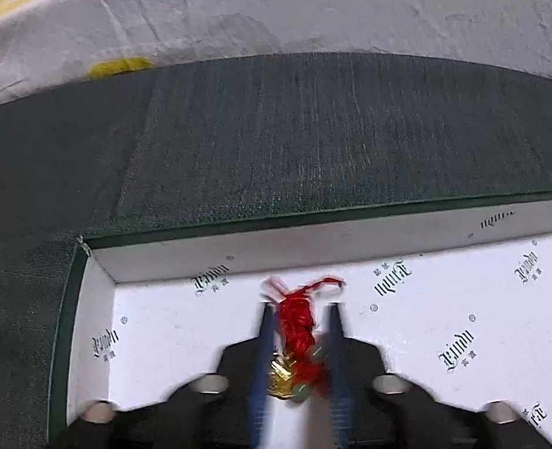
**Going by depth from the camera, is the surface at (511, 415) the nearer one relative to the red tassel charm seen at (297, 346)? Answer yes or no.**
yes

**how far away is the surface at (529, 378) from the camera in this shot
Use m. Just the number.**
0.116

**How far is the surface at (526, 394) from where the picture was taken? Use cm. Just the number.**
11.2

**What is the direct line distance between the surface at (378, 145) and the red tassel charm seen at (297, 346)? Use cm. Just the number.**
14.2

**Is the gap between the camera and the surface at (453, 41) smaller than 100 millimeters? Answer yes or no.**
no

